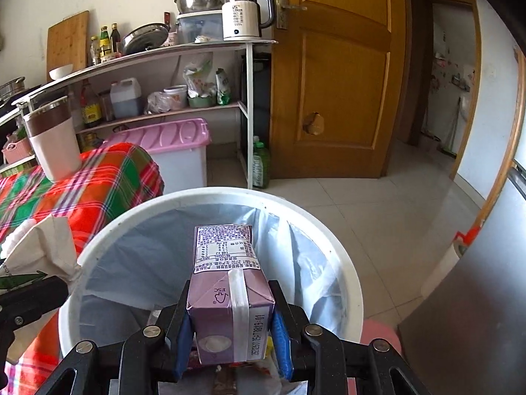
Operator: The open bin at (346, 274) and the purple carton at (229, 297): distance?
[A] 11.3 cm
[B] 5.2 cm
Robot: [A] 11.3 cm
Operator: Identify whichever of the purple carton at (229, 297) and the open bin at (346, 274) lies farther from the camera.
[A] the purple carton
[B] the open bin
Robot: [B] the open bin
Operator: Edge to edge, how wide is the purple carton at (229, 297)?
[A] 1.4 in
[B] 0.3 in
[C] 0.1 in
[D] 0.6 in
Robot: [A] 1.4 in
